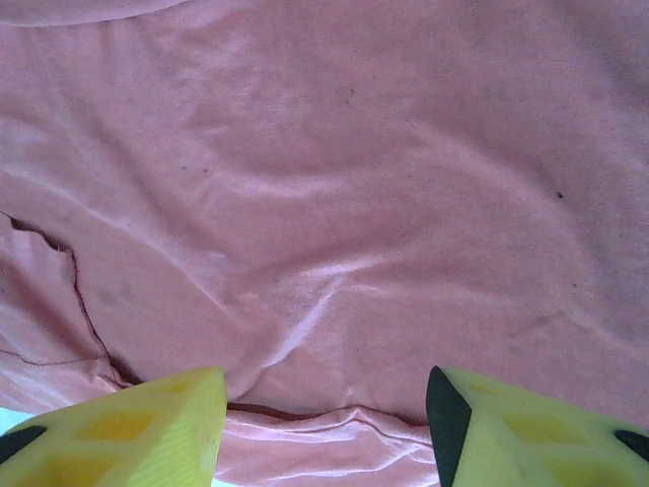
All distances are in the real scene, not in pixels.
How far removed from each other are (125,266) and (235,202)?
0.104 meters

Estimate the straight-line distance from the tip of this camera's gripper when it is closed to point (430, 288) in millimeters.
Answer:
113

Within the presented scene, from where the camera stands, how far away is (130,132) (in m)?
0.220

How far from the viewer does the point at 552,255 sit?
169 millimetres

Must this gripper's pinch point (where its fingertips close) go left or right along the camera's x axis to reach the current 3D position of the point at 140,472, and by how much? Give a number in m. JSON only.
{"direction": "left", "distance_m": 0.026}

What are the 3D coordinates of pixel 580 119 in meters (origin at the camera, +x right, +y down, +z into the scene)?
(0.096, -0.046, 0.147)

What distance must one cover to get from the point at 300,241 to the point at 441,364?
0.321 ft

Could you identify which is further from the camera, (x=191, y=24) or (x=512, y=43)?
(x=191, y=24)

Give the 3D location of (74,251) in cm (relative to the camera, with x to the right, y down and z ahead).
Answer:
(-17.2, 0.5, 27.4)

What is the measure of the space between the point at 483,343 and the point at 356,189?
3.86 inches

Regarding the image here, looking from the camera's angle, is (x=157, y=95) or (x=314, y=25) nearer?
(x=314, y=25)

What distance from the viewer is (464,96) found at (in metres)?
0.157

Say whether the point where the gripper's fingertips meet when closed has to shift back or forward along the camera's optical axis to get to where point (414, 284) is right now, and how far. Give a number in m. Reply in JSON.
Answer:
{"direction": "forward", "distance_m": 0.102}

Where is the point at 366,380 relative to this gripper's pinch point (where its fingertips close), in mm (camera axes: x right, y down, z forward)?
(24, 45, 135)

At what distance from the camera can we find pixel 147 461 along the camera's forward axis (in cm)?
5.6

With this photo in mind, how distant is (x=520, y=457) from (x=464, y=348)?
15.2 centimetres

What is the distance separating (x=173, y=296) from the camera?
10.12 inches

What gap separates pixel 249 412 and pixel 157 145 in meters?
0.181

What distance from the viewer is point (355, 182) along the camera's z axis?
18.6 cm

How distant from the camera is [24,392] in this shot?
377 mm

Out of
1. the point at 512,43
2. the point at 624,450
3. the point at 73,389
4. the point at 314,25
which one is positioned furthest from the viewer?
the point at 73,389

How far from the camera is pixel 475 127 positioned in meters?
0.160

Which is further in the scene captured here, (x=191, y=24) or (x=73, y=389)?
(x=73, y=389)

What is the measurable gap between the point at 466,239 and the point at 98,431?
15.5 centimetres

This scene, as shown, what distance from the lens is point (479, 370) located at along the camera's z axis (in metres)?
0.202

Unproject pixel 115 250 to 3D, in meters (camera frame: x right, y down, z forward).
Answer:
(-0.136, 0.004, 0.260)

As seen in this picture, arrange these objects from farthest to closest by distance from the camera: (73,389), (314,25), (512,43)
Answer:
(73,389) → (314,25) → (512,43)
